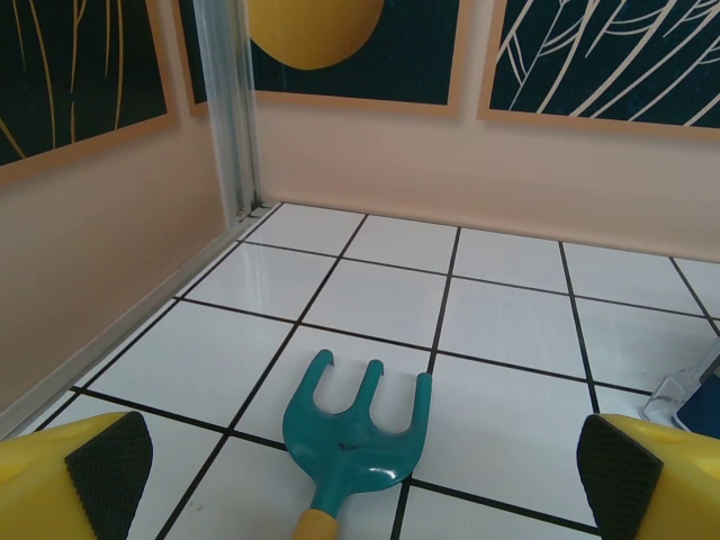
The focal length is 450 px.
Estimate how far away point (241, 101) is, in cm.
49.0
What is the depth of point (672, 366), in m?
0.294
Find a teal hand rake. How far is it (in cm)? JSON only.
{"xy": [358, 428], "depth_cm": 22.2}
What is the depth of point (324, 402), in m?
0.261
